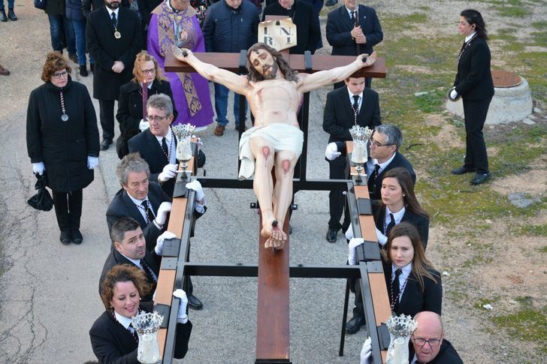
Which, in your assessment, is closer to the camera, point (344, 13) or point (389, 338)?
point (389, 338)

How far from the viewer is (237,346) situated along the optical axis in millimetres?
6215

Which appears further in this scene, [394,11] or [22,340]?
[394,11]

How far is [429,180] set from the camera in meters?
8.88

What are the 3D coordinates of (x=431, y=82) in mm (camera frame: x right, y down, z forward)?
(2377, -1491, 11508)

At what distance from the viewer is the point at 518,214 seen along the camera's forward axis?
815 cm

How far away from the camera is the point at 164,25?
8.81 meters

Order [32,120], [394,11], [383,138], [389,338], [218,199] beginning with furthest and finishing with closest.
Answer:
[394,11], [218,199], [32,120], [383,138], [389,338]

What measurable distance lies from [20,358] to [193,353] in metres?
1.36

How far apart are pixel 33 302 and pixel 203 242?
172 centimetres

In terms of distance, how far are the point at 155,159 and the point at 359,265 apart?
236 centimetres

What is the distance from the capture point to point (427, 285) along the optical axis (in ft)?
16.2

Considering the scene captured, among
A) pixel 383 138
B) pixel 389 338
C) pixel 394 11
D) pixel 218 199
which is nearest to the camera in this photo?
pixel 389 338

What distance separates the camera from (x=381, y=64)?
5.82 m

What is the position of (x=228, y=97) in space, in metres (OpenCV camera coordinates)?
(-0.60, -1.11, 10.03)

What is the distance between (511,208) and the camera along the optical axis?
827 cm

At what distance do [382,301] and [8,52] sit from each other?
9459 millimetres

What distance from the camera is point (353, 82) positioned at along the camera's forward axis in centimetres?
716

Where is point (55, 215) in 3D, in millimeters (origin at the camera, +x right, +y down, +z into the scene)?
(-2213, 336, 7789)

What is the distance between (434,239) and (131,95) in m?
3.35

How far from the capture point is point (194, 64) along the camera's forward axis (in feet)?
19.0

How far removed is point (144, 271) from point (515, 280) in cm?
368
